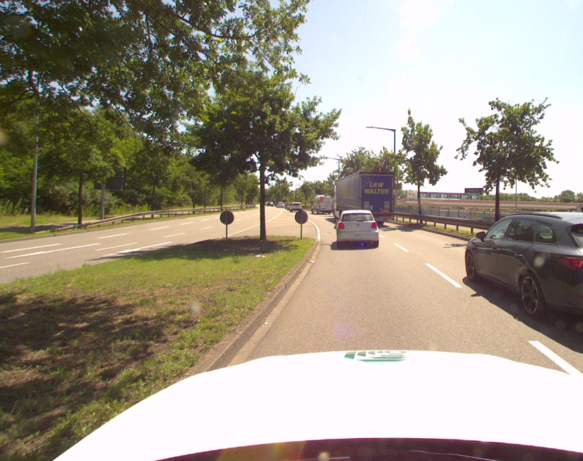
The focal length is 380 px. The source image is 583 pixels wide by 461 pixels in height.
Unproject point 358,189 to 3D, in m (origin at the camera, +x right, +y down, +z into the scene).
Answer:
(5.18, -3.09, 28.53)

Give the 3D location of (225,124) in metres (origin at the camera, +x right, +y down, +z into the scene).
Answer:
(-2.44, -4.13, 15.60)

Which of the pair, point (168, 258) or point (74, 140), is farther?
point (168, 258)

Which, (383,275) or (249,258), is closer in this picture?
(383,275)

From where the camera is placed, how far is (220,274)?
29.5 ft

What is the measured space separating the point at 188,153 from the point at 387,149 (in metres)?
36.0

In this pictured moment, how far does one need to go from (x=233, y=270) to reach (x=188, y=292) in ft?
7.49

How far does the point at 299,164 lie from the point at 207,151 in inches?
157

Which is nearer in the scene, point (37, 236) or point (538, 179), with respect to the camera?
point (538, 179)

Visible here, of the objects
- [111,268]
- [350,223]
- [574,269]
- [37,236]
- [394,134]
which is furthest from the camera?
[394,134]

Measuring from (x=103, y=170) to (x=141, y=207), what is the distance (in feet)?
78.5

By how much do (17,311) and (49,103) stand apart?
3126mm

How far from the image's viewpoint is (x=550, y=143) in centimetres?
1284

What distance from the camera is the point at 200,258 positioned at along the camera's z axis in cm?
1225

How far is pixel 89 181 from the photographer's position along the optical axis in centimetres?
2864

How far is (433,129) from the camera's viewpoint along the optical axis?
87.7 feet

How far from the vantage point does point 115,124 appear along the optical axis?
6.17m

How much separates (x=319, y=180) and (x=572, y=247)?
73904 mm

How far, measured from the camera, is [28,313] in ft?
19.8

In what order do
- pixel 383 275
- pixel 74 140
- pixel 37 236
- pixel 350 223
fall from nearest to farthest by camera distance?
pixel 74 140 < pixel 383 275 < pixel 350 223 < pixel 37 236

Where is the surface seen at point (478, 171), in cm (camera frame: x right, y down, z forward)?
(817, -250, 1536)

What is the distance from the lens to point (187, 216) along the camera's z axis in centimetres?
4837

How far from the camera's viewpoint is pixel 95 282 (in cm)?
811
